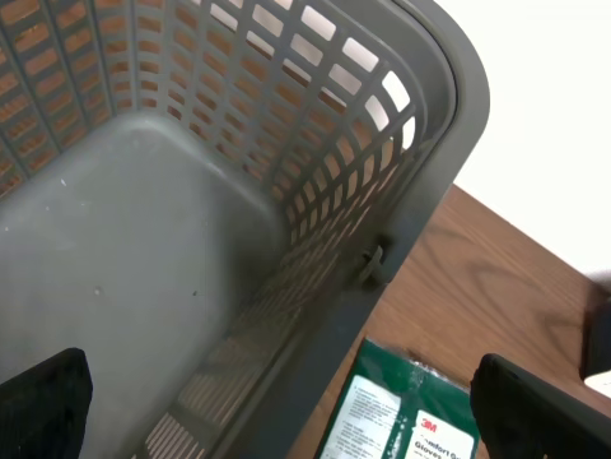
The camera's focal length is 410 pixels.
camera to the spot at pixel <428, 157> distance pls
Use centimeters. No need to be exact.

The spot at pixel <428, 157> sits 21 centimeters from the camera.

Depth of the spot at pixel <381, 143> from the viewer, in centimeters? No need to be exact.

The distance between the lens and the spot at pixel <381, 143> is 29 centimeters.

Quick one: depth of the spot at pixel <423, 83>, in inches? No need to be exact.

From the viewpoint of this photo, the spot at pixel <423, 83> is 10 inches away.

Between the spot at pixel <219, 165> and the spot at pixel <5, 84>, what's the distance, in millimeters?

The spot at pixel <219, 165> and the spot at pixel <5, 84> are 215 millimeters apart.

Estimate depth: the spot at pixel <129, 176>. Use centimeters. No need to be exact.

The camera is separated from the spot at pixel <129, 176> by 43 centimeters.

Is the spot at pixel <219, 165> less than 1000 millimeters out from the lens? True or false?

True.

